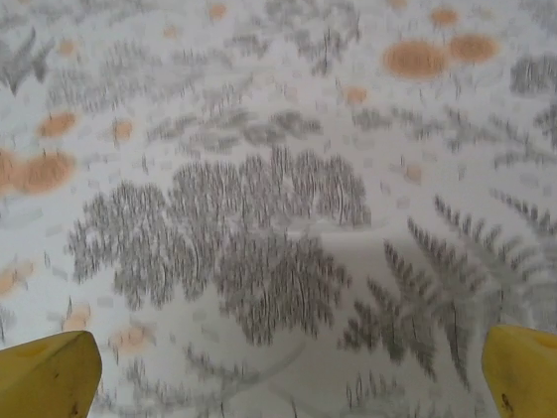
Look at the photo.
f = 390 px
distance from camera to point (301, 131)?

22.9 cm

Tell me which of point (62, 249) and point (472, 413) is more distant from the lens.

Point (62, 249)

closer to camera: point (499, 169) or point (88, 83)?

Point (499, 169)

